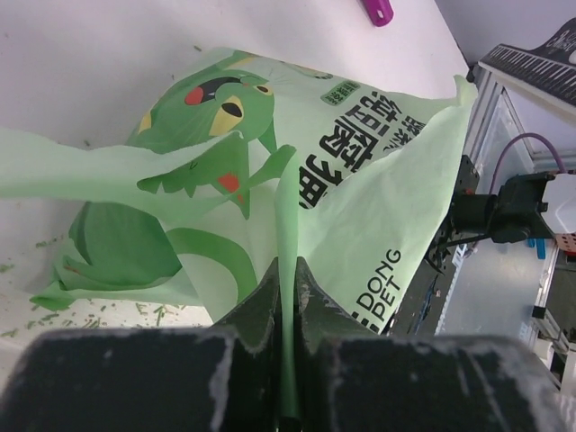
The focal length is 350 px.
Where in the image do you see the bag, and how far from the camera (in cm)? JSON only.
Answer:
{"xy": [360, 180], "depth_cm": 17.8}

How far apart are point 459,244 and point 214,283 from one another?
0.494 meters

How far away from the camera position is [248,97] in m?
0.188

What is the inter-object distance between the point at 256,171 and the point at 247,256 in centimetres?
3.9

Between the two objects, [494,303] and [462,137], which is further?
[494,303]

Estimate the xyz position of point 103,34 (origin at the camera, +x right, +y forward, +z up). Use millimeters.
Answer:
(-141, 258, 134)

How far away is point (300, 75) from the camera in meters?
0.223

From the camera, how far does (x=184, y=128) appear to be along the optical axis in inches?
7.20

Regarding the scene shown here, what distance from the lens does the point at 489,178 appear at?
666 millimetres

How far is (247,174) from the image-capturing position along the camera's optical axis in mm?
162

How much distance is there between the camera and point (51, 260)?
0.802 feet

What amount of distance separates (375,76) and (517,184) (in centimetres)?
24.9

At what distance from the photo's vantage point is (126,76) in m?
0.269

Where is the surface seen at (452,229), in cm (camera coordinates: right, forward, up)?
(25.4, 55.9, -2.4)

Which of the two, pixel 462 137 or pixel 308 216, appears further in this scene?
pixel 462 137

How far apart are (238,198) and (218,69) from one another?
0.097 metres

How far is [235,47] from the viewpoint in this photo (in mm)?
325

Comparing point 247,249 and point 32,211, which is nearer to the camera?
point 247,249
